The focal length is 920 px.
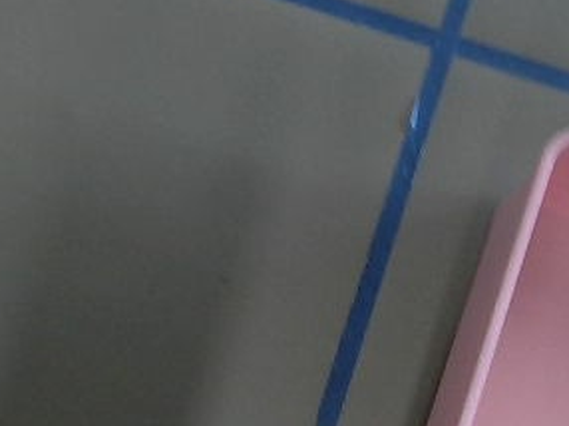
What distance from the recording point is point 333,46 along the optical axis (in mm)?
434

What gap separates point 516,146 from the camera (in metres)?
0.428

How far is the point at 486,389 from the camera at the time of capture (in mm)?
410

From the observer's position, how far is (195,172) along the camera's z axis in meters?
0.428

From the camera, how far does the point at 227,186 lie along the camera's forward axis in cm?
42.7

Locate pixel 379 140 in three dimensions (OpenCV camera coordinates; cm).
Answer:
(4.4, -3.4, 42.9)

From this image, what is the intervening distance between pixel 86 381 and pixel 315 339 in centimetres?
10.5

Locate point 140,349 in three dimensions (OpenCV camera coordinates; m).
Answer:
(-0.065, 0.062, 0.421)

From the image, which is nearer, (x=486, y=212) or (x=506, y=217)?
(x=506, y=217)

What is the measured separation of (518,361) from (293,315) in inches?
4.01

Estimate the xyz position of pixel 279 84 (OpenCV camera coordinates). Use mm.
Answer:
(-2, -61, 432)

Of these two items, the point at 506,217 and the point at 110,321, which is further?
the point at 110,321

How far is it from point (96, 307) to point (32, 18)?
0.461 ft

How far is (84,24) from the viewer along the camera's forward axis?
1.427ft

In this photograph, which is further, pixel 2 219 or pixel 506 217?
pixel 2 219

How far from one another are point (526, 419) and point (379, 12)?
19.7cm

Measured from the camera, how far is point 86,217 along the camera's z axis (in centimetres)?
42.7

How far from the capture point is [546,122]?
0.429m

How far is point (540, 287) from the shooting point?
414mm

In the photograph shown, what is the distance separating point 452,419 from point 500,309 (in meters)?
0.045

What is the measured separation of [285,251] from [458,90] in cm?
11.1
